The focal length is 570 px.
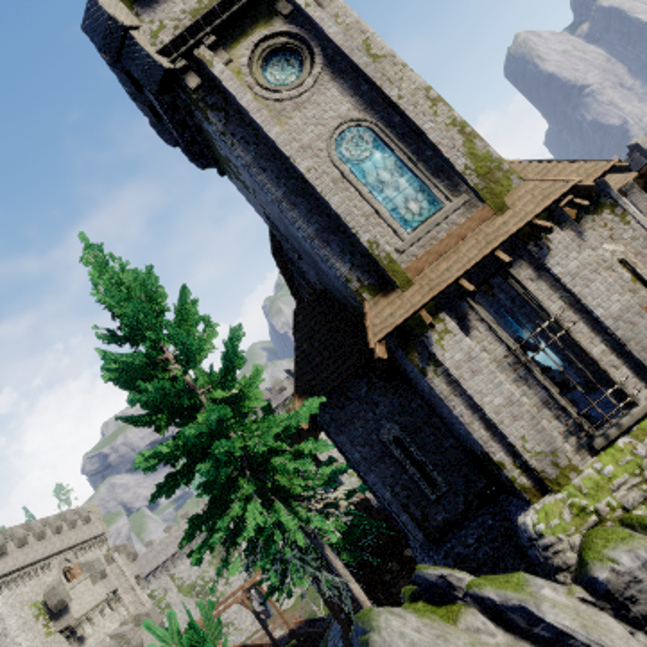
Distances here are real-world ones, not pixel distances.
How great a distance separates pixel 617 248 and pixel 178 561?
71.2 metres

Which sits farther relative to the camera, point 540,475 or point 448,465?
point 448,465

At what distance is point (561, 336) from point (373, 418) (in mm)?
6094

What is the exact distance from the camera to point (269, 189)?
56.6 feet

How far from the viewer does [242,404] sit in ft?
52.0

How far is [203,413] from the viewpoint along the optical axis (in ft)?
50.7

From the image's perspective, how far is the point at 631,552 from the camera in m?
13.0

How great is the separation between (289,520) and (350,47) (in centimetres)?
1349

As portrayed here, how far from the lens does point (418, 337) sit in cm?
1587

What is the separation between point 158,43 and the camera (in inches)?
691

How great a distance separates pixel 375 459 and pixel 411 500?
1.61 metres

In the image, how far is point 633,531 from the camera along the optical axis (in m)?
14.1

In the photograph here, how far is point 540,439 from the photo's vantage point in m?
15.2

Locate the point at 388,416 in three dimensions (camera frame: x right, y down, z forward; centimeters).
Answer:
(196, 294, 1867)

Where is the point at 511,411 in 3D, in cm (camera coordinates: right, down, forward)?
(475, 223, 1538)

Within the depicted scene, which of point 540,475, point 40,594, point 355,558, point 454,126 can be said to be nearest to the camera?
point 540,475

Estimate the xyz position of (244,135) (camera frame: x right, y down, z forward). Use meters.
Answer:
(-2.53, -5.90, 17.60)

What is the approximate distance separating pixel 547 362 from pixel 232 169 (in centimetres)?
2188

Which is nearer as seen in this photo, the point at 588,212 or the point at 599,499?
the point at 599,499

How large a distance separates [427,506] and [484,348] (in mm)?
5544

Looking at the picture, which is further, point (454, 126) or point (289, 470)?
point (454, 126)

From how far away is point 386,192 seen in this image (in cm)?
1693

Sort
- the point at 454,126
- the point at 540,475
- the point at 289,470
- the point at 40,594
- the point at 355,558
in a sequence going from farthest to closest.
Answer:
the point at 40,594 → the point at 355,558 → the point at 454,126 → the point at 540,475 → the point at 289,470
